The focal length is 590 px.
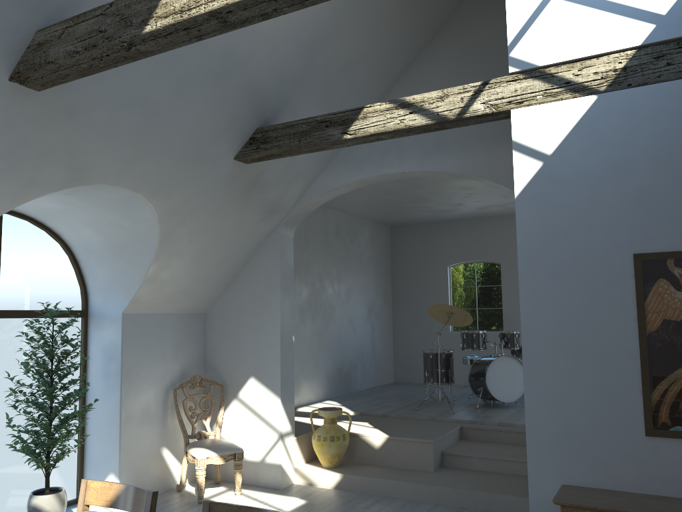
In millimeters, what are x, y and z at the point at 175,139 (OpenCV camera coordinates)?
(-1253, -880, 4472)

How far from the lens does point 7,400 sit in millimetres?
4982

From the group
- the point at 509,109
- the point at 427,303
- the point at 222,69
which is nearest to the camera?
the point at 509,109

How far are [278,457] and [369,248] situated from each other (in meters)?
5.07

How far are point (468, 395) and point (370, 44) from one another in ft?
19.2

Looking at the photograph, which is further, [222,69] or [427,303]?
[427,303]

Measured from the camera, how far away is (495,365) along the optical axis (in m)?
7.83

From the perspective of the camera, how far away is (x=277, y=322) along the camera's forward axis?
20.4 ft

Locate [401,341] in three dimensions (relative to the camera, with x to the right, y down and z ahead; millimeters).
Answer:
(1128, 1590, 11056)

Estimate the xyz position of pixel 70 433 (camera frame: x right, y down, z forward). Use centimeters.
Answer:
(-240, 157, 524)

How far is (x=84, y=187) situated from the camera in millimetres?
4312

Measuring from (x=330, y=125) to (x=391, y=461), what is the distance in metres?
3.63

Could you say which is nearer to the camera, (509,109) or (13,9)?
(13,9)

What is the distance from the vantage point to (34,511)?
4861 millimetres

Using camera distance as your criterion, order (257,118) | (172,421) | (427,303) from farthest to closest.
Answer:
(427,303)
(172,421)
(257,118)

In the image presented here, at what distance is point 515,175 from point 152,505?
285 cm

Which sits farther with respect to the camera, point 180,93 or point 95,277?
point 95,277

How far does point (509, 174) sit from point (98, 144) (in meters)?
3.32

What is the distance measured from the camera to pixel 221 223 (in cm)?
563

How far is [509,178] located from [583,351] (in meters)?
2.02

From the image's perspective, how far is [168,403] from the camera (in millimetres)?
6117

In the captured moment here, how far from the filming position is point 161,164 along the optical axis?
4.57 meters

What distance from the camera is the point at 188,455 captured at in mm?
5913
